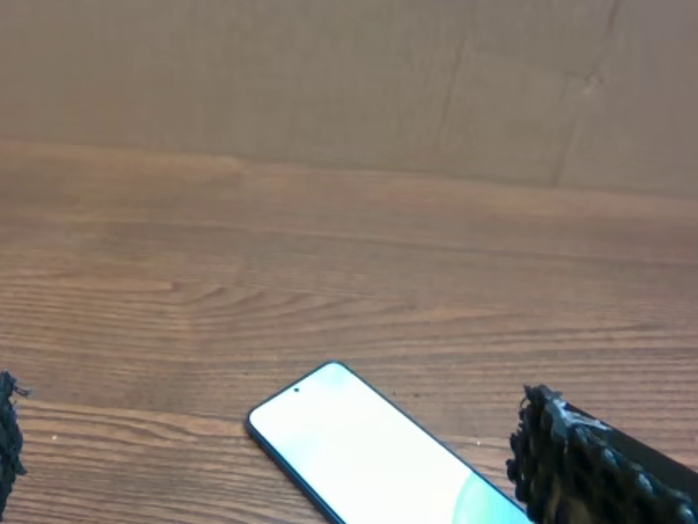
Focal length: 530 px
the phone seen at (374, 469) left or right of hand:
right
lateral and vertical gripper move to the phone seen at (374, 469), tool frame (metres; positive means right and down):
[0.052, 0.159]
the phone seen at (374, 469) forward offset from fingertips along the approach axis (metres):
0.121
